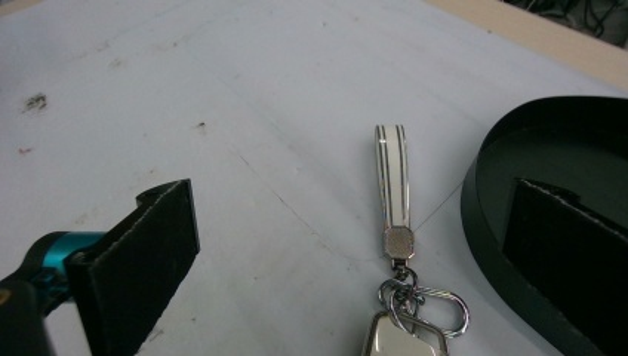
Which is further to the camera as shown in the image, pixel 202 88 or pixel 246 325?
pixel 202 88

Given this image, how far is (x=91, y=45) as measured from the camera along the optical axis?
0.315 m

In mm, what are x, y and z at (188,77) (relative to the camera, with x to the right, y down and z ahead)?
(-107, -86, 276)

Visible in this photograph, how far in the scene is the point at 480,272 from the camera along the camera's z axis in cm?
17.5

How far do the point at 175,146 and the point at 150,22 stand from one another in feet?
0.586

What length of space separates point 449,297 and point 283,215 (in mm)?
102

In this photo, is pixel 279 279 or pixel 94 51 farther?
pixel 94 51

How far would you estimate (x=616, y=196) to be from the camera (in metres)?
0.192

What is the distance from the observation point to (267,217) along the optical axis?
197 millimetres

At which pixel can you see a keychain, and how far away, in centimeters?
[390,177], 20.0 centimeters

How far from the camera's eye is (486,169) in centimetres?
20.5

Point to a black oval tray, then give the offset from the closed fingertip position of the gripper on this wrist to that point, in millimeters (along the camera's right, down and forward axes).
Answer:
(495, 195), offset (103, 4, 84)

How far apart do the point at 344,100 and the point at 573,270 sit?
0.660 ft

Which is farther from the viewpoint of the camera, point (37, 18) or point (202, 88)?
point (37, 18)

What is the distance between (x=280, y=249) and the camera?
7.31 inches

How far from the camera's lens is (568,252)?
0.066m

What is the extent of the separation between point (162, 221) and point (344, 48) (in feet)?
0.821

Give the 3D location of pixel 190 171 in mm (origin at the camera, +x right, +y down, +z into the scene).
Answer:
(-85, -4, 221)

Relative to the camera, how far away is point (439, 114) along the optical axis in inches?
9.24
